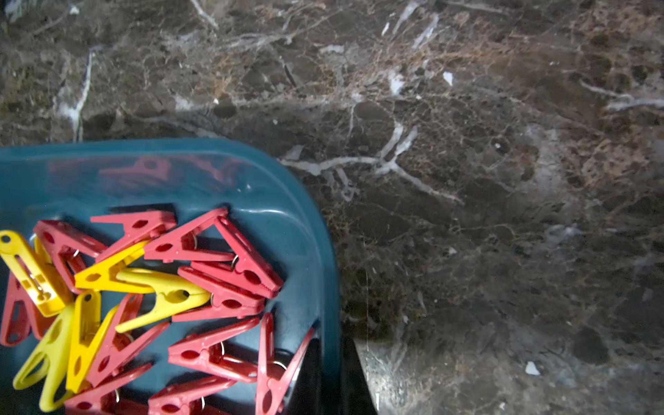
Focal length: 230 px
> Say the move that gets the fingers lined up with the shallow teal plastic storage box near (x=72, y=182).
left 14.5 cm and up 4.4 cm
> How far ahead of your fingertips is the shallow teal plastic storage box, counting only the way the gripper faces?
6.0 cm
